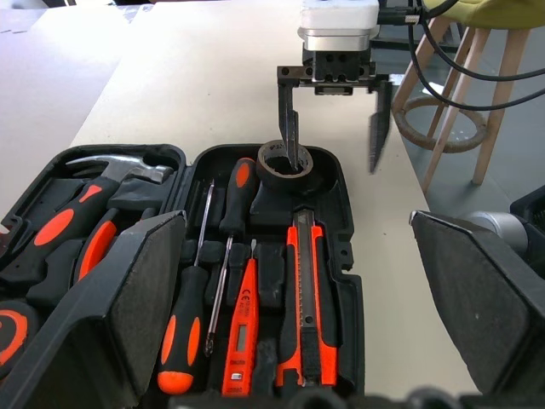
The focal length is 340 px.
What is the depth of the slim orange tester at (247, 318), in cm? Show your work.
Real size ≈ 1.7 cm
Edge pixels: (233, 317), (258, 320)
Size in pixels = √((258 - 233)² + (320 - 317)²) = 25 px
Depth = focal length · real size / size in pixels = 340 · 1.7 / 25 = 23.1 cm
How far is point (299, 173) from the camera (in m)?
0.295
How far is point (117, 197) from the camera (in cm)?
29.3
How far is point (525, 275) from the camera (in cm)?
6.4
